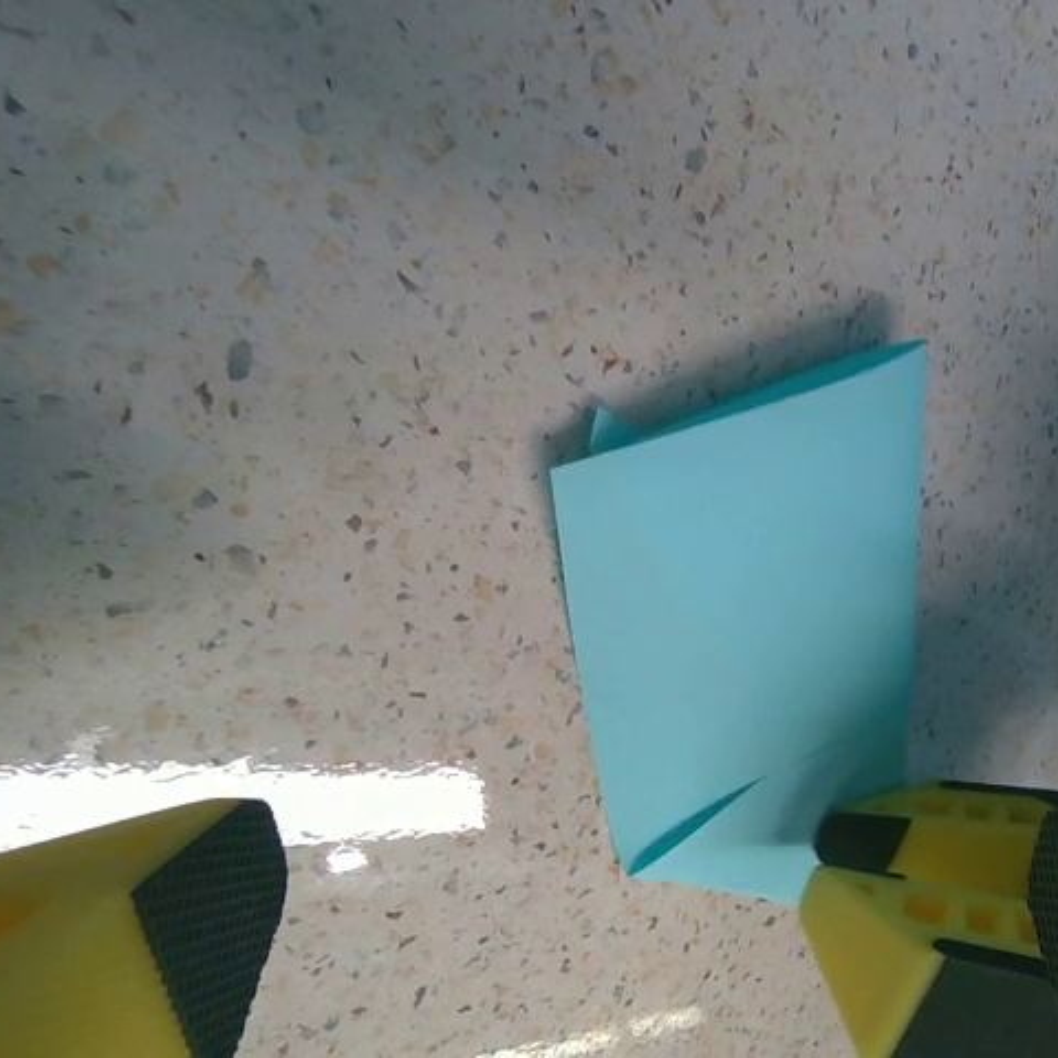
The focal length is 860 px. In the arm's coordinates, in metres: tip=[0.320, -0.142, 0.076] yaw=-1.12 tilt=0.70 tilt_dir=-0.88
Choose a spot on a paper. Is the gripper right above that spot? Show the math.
Paper: at (739, 541)
Going straight down, the gripper lands at: (404, 633)
Gap right in the image ~ 0.073 m
Gap up in the image ~ 0.002 m
Image right, in the arm's axes = (cos(yaw), sin(yaw)) = (cos(-1.12), sin(-1.12)) = (0.436, -0.900)
Image up, in the arm's axes = (-sin(yaw), cos(yaw)) = (0.900, 0.436)
Move = gap right * image right + gap up * image up = 0.073 * (0.436, -0.900) + 0.002 * (0.900, 0.436) = (0.034, -0.065) m
Target = tip + move = (0.320, -0.142) + (0.034, -0.065) = (0.354, -0.207) m
Length of the move = sqrt(0.034**2 + (-0.065)**2) = 0.073 m
Lined up (within 0.02 m)? 0.073 >= 0.02, so no
